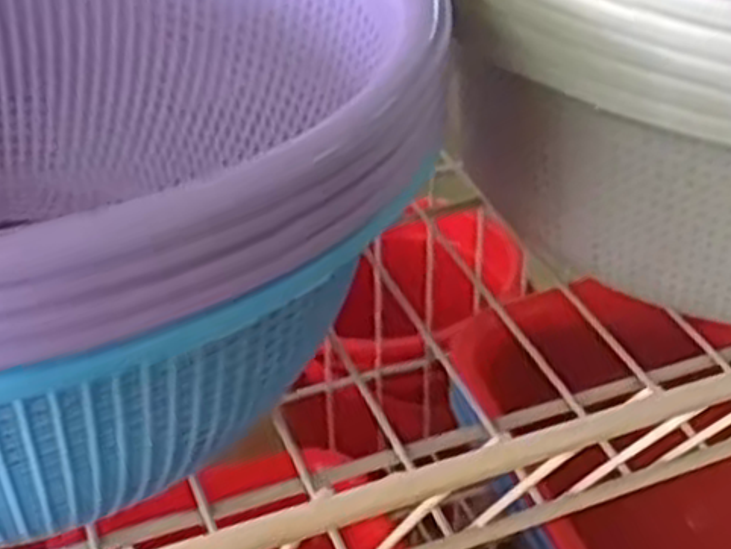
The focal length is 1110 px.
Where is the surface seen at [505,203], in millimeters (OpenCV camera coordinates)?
(54, -27, 424)

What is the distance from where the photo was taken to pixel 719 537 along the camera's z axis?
65.2cm

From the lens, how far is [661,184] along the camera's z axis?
1.151ft

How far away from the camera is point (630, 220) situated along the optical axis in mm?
368

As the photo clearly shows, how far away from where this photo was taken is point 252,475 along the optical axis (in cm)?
73.4

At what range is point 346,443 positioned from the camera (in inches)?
30.13

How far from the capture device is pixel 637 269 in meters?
0.38

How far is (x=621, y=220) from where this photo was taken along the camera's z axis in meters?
0.37

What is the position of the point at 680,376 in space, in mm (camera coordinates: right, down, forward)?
(117, 38, 401)

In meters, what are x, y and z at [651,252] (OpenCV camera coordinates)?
(0.098, -0.008, 0.372)

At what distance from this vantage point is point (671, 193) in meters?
0.35

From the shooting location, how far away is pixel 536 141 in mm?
381
